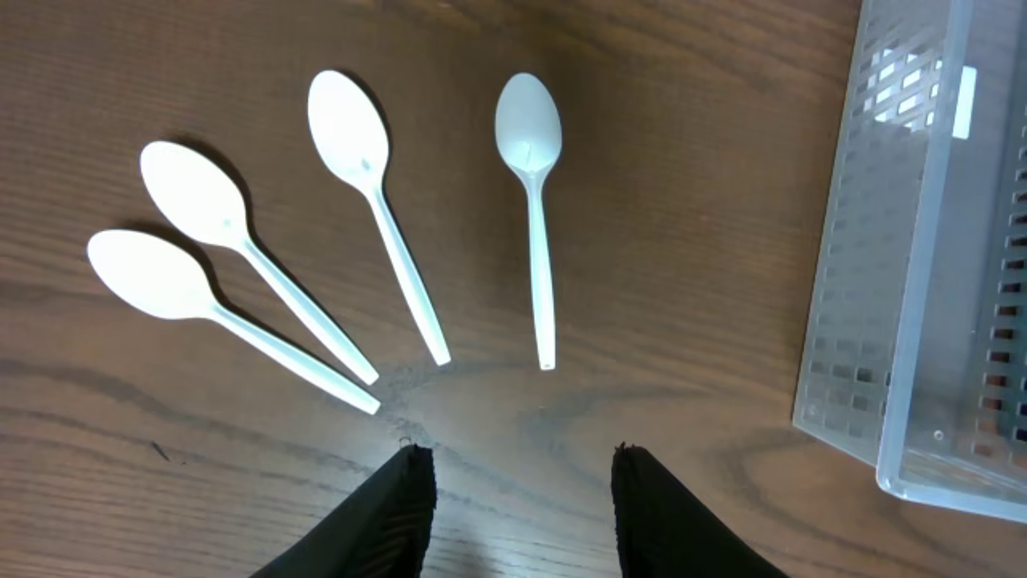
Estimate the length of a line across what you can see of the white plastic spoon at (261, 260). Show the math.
Real size ≈ 17.3 cm
Endpoints: (147, 146), (377, 376)
Size in the image = sqrt((377 - 147)^2 + (376 - 146)^2) = 325 px
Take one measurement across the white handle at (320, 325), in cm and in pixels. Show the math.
Real size ≈ 10.2 cm
Endpoints: (242, 247), (375, 380)
Size in the image = sqrt((375 - 242)^2 + (380 - 247)^2) = 188 px
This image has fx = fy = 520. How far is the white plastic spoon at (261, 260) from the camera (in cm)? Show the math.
Distance = focal length * real size / size in the image = 520 * 17.3 / 325 = 27.7 cm
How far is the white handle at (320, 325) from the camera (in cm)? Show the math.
Distance = focal length * real size / size in the image = 520 * 10.2 / 188 = 28.2 cm
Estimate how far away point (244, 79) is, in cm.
28.9
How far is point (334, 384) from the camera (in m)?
0.28
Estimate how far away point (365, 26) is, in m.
0.29
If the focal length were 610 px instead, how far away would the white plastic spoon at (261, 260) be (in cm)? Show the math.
Distance = focal length * real size / size in the image = 610 * 17.3 / 325 = 32.5 cm
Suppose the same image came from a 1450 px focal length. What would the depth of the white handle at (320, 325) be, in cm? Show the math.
Distance = focal length * real size / size in the image = 1450 * 10.2 / 188 = 78.7 cm
